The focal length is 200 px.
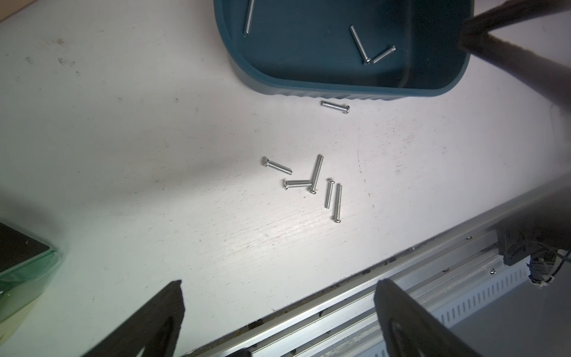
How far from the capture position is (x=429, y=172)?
281 millimetres

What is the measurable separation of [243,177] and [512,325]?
0.521m

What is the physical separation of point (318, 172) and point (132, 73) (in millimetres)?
206

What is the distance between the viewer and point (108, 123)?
0.183 metres

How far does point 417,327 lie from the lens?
0.068 m

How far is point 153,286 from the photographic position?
0.202m

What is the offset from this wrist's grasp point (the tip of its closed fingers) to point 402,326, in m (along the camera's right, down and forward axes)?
(0.046, 0.003, -0.019)

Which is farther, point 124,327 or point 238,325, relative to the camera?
point 238,325

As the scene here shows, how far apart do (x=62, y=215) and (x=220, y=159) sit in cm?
14.5

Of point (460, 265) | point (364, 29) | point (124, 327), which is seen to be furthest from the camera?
point (460, 265)

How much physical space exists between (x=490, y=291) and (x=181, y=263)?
47.0cm

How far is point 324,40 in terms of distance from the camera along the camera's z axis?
226 mm

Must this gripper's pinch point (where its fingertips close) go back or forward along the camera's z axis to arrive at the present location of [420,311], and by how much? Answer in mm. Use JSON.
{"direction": "back", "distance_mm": 24}

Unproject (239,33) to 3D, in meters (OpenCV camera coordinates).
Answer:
(-0.043, -0.136, 0.204)

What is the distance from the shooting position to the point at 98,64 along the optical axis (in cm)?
17.8

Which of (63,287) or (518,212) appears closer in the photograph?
(63,287)

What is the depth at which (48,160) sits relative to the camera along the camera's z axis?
0.572 ft

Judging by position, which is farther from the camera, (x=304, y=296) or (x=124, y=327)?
(x=304, y=296)

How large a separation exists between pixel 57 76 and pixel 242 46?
0.531 feet

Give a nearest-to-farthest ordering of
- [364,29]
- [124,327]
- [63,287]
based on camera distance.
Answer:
[124,327] → [63,287] → [364,29]

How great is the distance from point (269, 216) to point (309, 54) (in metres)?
0.176

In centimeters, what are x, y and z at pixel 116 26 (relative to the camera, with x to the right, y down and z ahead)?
(-14.9, -12.6, 17.9)

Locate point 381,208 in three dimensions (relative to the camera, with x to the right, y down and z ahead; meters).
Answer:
(0.131, 0.040, 0.265)

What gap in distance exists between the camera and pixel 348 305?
264 millimetres

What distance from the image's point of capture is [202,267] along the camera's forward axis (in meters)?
0.213

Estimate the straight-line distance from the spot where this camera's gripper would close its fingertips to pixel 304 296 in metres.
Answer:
0.178

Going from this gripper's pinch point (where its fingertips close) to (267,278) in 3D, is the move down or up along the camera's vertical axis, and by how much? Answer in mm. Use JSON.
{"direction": "down", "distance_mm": 61}
